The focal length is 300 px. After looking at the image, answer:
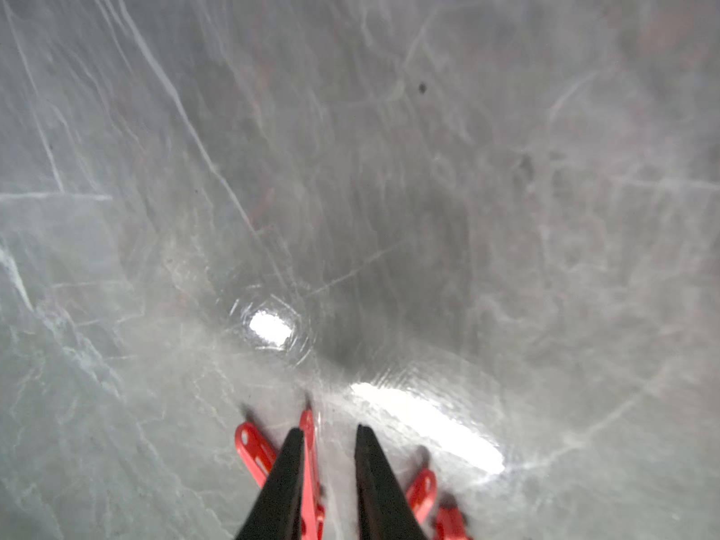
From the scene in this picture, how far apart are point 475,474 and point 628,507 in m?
0.055

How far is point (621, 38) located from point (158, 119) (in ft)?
0.469

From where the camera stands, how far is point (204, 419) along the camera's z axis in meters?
0.122

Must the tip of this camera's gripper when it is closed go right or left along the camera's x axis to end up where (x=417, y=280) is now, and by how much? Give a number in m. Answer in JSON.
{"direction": "right", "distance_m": 0.027}

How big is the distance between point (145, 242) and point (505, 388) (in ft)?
0.466

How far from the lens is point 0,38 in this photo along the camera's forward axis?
96 mm

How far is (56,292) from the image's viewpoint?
0.114 meters

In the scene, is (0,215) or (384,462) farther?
(0,215)

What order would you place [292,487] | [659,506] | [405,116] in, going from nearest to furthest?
[292,487] → [405,116] → [659,506]

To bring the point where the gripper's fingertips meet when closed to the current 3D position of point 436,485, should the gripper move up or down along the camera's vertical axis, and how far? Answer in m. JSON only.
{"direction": "down", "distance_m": 0.029}

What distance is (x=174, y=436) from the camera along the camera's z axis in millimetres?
124

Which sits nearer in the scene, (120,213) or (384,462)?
(384,462)

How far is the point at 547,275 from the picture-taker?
4.12 inches

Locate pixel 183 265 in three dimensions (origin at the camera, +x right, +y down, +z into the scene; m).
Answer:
(-0.067, -0.002, 0.109)

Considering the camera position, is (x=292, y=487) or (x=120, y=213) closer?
(x=292, y=487)

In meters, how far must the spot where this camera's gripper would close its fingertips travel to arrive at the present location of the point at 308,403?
0.027

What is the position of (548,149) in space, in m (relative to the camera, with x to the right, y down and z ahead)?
(0.056, -0.034, 0.097)

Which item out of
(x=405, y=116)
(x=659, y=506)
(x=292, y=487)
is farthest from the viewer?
(x=659, y=506)

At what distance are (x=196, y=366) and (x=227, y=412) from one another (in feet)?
0.073

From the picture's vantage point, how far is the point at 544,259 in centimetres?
10.4

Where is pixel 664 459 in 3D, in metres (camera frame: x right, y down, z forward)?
(0.106, 0.062, 0.115)

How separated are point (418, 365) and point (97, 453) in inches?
5.90

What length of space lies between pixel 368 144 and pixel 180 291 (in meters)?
0.086

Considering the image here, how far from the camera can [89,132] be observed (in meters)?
0.101

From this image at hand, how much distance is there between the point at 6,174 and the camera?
0.105 metres

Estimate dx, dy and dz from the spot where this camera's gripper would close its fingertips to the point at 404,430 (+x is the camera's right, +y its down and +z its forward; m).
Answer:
(0.025, 0.007, 0.024)

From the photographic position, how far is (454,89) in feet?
0.311
